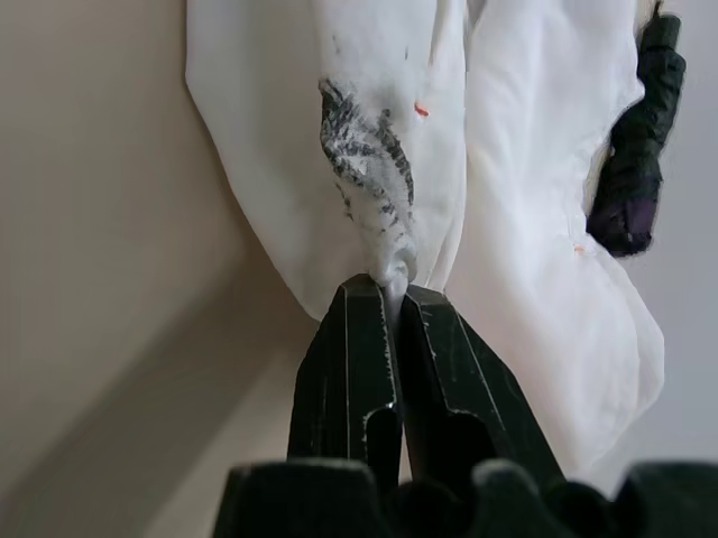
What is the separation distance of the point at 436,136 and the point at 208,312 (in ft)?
0.203

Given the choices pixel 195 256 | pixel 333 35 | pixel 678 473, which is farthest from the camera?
pixel 195 256

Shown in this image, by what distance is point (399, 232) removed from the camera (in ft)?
0.265

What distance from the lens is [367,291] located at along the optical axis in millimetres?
78

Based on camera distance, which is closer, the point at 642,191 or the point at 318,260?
the point at 318,260

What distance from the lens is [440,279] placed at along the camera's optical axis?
0.109 m

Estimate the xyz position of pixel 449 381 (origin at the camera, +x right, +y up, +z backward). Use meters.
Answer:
(0.013, -0.017, -0.064)

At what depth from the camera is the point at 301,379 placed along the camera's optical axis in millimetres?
67

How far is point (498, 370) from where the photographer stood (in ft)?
0.219

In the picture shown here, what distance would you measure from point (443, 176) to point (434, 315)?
38mm

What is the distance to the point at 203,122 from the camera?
3.30 inches

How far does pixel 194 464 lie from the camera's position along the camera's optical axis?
98 millimetres

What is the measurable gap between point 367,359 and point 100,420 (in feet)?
0.177

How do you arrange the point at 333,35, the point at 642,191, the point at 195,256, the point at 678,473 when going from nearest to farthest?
the point at 678,473 → the point at 333,35 → the point at 195,256 → the point at 642,191

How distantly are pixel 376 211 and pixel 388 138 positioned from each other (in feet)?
0.041

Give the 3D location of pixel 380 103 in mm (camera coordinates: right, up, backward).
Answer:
(4, 27, -74)

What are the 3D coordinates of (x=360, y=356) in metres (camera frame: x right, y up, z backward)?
(0.001, -0.013, -0.066)

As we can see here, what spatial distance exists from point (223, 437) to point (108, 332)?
0.038 m

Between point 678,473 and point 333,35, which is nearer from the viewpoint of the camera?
point 678,473

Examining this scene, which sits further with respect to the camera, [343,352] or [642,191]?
[642,191]

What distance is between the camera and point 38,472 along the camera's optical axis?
0.075 m

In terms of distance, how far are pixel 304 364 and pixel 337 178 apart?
31mm

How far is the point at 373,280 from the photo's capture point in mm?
82
